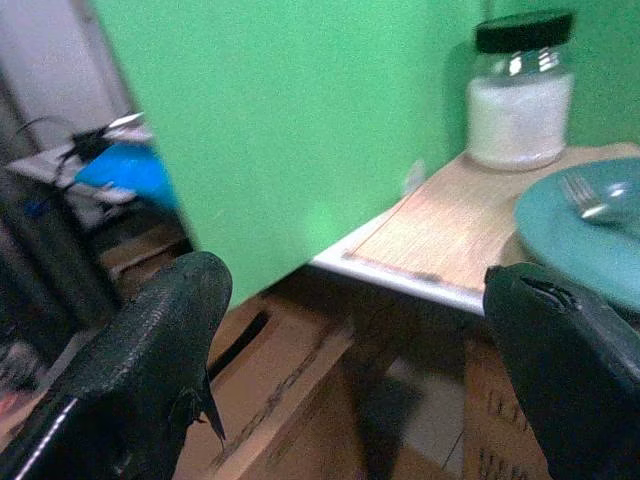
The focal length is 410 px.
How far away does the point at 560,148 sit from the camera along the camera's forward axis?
16.23 inches

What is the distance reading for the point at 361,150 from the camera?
0.36m

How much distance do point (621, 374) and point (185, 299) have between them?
7.2cm

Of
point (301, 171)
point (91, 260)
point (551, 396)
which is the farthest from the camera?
point (91, 260)

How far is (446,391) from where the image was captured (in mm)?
898

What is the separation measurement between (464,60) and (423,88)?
2.88 inches

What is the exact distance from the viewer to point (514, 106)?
379mm

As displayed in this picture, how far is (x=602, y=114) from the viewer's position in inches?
16.26

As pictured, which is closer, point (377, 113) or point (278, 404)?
point (377, 113)

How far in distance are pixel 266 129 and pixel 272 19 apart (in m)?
0.07

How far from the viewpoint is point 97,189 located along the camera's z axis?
52.1 cm

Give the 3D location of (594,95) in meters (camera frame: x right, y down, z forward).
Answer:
(0.276, -0.148, 0.410)

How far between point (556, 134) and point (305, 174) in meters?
0.26

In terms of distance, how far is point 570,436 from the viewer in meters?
0.07

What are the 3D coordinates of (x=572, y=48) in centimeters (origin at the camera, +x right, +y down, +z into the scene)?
(24.9, -19.2, 40.3)

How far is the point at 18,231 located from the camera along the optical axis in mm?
872

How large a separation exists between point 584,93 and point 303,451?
495 mm

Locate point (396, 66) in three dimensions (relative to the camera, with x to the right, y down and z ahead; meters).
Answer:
(0.066, -0.157, 0.364)

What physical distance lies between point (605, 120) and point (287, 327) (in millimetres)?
429

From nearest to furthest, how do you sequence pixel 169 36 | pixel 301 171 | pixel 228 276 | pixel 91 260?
pixel 228 276 → pixel 169 36 → pixel 301 171 → pixel 91 260

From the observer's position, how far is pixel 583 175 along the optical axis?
1.120 ft

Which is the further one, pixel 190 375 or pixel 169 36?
pixel 169 36

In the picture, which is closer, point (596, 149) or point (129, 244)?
point (596, 149)
